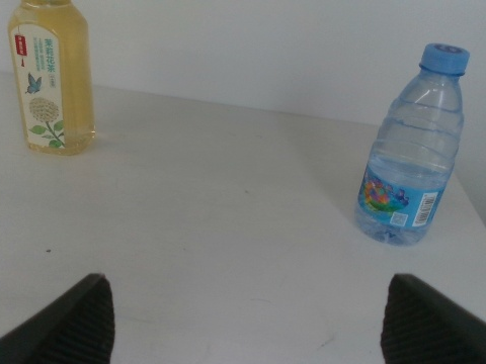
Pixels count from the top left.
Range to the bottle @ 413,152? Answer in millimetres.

358 millimetres or so.

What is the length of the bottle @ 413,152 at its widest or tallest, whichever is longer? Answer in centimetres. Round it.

I'd put the bottle @ 413,152 at 16 centimetres.

